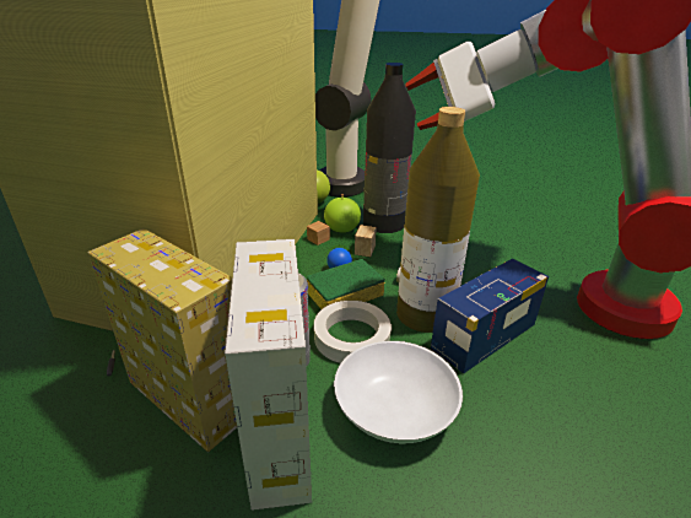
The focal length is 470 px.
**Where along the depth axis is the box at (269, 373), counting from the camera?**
Approximately 36.7 cm.

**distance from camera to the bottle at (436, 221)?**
It's about 58.9 cm away.

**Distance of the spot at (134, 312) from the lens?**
Around 47.6 cm.

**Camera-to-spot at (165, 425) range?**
I'd estimate 54.5 cm.

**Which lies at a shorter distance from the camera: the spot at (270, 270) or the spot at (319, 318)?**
The spot at (270, 270) is nearer the lens.

